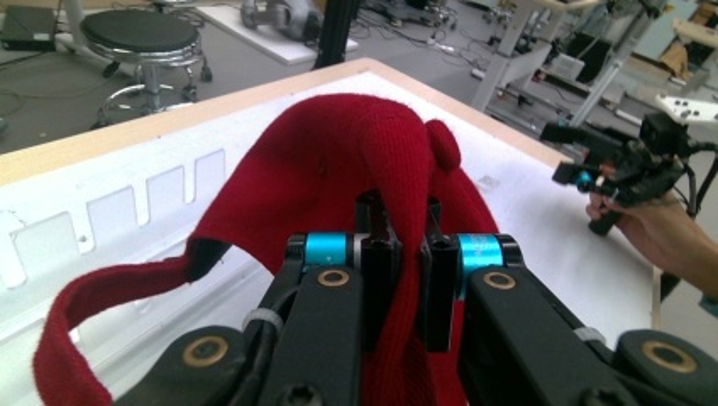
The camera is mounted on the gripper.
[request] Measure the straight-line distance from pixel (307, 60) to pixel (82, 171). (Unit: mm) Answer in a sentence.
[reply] The real-world distance between pixel (307, 60) and pixel (82, 171) is approximately 2101 mm.
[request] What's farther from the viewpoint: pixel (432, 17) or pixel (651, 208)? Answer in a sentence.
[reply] Between pixel (432, 17) and pixel (651, 208), the object deeper in the scene is pixel (432, 17).
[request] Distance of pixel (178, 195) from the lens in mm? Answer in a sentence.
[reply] Relative to the camera, pixel (178, 195) sits at a depth of 287 mm.
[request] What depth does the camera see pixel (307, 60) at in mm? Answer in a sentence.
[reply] From the viewpoint of this photo, pixel (307, 60) is 2257 mm away.
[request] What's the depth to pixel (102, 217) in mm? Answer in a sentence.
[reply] Seen from the camera, pixel (102, 217) lies at a depth of 243 mm.
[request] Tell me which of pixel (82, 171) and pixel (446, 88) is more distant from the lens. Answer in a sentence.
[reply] Of pixel (82, 171) and pixel (446, 88), the one sitting further away is pixel (446, 88).
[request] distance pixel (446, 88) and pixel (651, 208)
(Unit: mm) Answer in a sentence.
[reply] The segment joining pixel (446, 88) and pixel (651, 208) has a length of 2300 mm.
